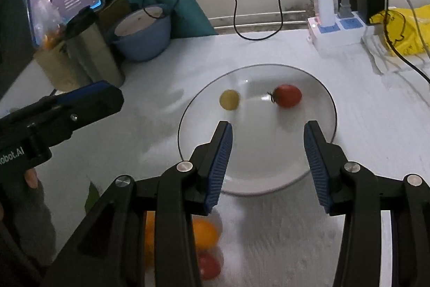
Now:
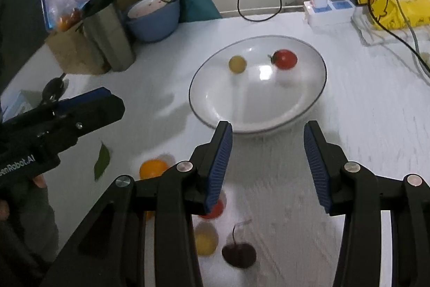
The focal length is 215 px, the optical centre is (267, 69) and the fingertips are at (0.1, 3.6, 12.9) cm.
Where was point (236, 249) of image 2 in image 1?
out of view
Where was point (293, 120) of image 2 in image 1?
[297, 182]
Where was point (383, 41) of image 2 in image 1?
[398, 69]
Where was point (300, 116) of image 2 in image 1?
[306, 177]
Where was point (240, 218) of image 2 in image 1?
[239, 278]
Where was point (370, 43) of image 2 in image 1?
[383, 72]
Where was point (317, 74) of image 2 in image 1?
[325, 113]
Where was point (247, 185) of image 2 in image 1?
[246, 244]
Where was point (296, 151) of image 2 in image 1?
[300, 208]
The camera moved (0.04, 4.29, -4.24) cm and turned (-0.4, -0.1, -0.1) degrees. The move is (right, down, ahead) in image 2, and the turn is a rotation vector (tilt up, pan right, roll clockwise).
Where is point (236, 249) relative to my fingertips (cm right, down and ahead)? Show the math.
In image 1: out of view, so can't triangulate
Depth ≈ 12.3 cm
Right of the camera ≈ -2.4 cm
Down from the camera ≈ 14.0 cm
From the fingertips = (right, down, depth) - fingertips = (-2.4, 14.0, 12.3) - (0.1, 3.6, 12.9) = (-2.5, 10.4, -0.6) cm
Between the fingers? no
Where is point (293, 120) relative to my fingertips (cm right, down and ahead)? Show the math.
In image 1: (297, 182)
Lens distortion: too large to triangulate
Depth ≈ 20.5 cm
Right of the camera = (x - centre x) × depth / focal length = (293 - 267) × 20.5 / 215 = 2.5 cm
Down from the camera = (y - centre y) × depth / focal length = (120 - 69) × 20.5 / 215 = 4.9 cm
From the fingertips = (right, down, depth) - fingertips = (2.5, 4.9, 20.5) - (0.1, 3.6, 12.9) = (2.4, 1.3, 7.6) cm
Between the fingers? no
